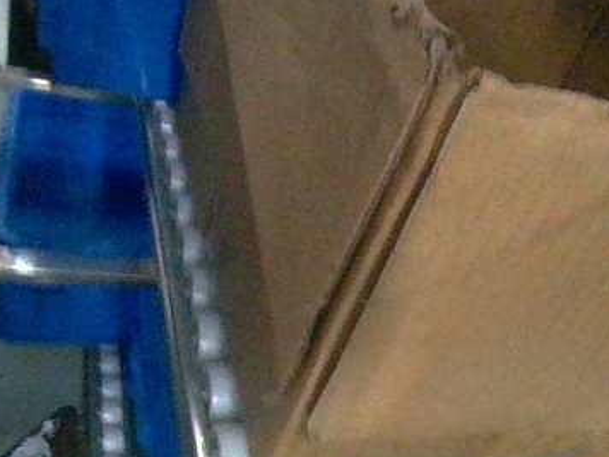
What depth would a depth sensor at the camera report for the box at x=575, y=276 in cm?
About 23.0cm.
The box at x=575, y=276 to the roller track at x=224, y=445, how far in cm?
About 17.5cm.
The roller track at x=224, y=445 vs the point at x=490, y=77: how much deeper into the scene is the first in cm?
About 13.9cm.
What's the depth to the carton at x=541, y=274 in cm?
About 22.5cm.
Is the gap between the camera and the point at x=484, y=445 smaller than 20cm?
No.
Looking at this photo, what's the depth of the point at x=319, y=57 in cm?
About 27.0cm.
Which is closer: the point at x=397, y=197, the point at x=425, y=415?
The point at x=397, y=197.
